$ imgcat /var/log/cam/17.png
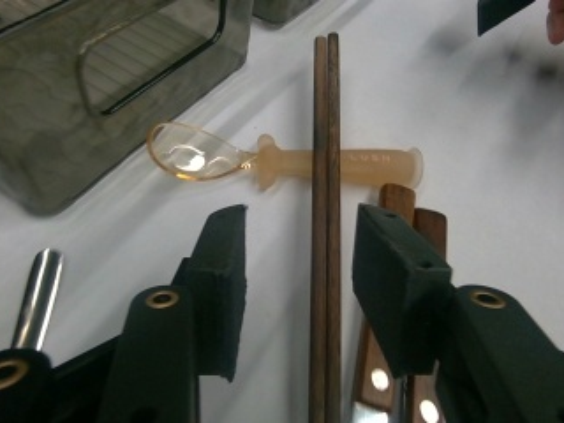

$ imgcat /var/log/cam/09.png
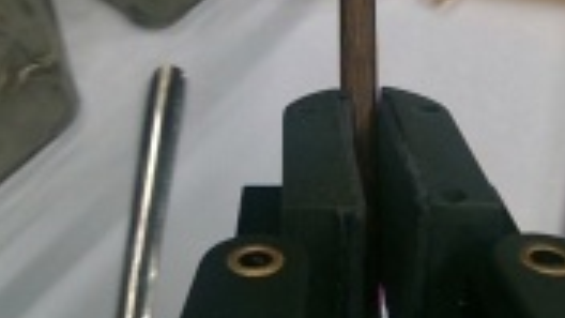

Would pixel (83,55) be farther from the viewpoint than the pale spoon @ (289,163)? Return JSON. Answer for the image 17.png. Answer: {"result": false}
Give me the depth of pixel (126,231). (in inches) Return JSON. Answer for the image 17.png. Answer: {"result_in": 6.2}
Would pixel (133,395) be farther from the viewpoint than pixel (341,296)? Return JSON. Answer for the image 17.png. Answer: {"result": false}
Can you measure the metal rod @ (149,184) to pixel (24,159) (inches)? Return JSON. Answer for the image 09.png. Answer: {"result_in": 1.3}
